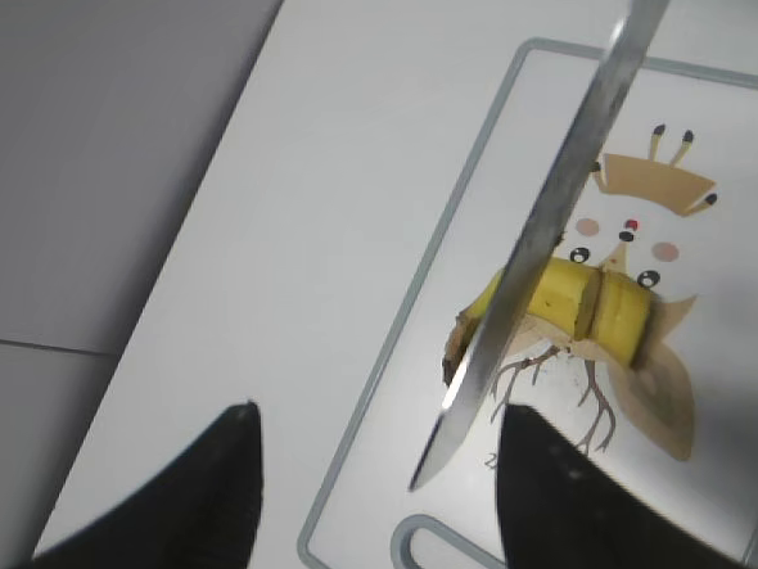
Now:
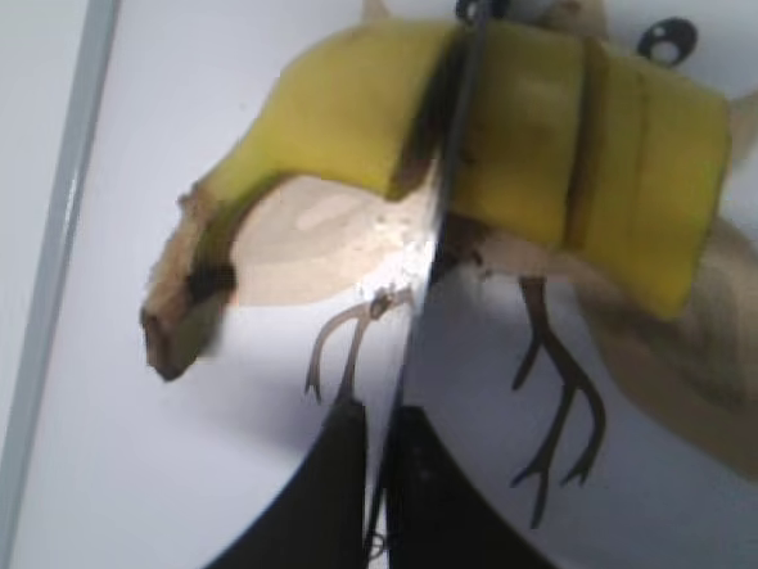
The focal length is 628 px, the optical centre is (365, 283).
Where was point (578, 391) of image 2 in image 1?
[605, 410]
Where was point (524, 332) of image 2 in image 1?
[585, 382]
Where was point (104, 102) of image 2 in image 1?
[429, 273]
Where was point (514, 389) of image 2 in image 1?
[578, 406]
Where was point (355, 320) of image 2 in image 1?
[514, 368]
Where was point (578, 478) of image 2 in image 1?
[602, 448]
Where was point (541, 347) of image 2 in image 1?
[591, 389]
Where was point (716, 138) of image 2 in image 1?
[645, 311]
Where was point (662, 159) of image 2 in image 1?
[626, 315]
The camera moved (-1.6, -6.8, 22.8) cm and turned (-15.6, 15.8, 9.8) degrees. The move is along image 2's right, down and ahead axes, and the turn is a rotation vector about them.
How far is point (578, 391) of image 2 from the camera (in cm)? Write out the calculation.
In image 1: (605, 410)
Lens distortion: small
Corrected for the turn = (605, 410) rotated by (15.6, -15.8, -9.8) degrees = (422, 209)
Disparity in y = 209 − 391 = -182 px
Pixels from centre = 209 − 283 = -74 px
Depth = (focal length × move down − pixels from centre × move ahead) ÷ disparity = (628 × (-6.8) − (-74) × 22.8) ÷ (-182) = (-4270.4 − (-1687.2)) ÷ (-182) = -2583.2 ÷ (-182) = 14.2 cm
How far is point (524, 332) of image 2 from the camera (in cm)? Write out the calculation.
In image 1: (585, 382)
Lens distortion: small
Corrected for the turn = (585, 382) rotated by (15.6, -15.8, -9.8) degrees = (402, 186)
Disparity in y = 186 − 332 = -146 px
Pixels from centre = 186 − 283 = -97 px
Depth = (focal length × move down − pixels from centre × move ahead) ÷ disparity = (628 × (-6.8) − (-97) × 22.8) ÷ (-146) = (-4270.4 − (-2211.6)) ÷ (-146) = -2058.8 ÷ (-146) = 14.1 cm
